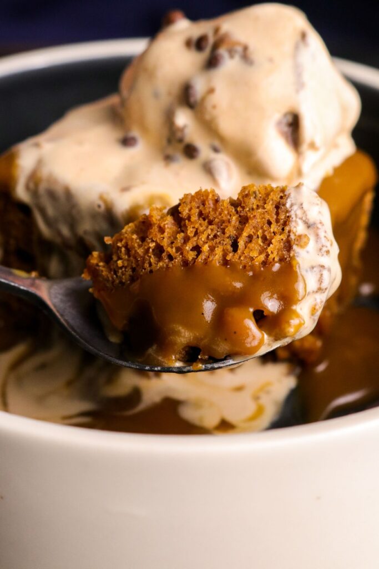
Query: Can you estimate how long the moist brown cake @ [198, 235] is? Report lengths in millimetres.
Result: 42
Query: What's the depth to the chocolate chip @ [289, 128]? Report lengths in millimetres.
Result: 259
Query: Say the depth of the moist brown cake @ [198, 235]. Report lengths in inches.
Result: 8.4
